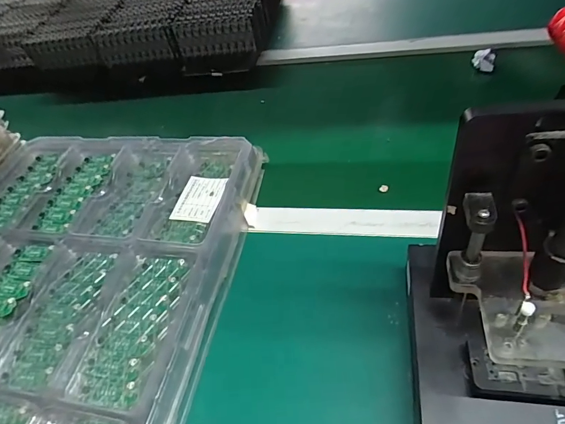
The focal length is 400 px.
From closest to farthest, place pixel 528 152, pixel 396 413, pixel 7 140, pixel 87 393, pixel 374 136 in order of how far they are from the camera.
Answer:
pixel 528 152 < pixel 396 413 < pixel 87 393 < pixel 374 136 < pixel 7 140

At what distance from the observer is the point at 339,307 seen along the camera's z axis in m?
0.43

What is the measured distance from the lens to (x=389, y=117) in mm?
636

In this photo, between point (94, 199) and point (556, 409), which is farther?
point (94, 199)

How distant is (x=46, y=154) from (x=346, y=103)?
1.680ft

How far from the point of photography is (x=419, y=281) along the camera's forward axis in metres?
0.36

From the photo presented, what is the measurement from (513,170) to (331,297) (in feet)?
0.82

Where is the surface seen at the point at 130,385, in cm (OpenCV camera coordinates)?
(-14.2, 16.2, 36.8)

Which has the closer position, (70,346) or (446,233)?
(446,233)

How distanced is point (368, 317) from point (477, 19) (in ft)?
2.34

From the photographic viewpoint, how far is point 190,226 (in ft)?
1.61

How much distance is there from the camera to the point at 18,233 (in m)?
0.52

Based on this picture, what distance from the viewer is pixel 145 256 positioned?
1.529 feet

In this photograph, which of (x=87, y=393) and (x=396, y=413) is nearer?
(x=396, y=413)

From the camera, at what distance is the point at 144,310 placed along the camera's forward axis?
42.0 cm

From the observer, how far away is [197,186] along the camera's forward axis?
53.5 centimetres

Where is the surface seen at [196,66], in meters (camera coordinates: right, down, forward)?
(-0.178, -0.303, 0.821)

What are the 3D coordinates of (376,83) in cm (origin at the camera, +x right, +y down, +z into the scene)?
(16.8, -23.0, 70.7)

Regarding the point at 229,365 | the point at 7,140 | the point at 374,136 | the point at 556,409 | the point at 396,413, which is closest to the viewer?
the point at 556,409

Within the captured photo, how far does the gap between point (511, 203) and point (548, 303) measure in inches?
2.78

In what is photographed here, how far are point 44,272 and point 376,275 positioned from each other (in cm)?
38.8

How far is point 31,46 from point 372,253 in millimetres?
845

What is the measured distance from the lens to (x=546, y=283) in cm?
24.8
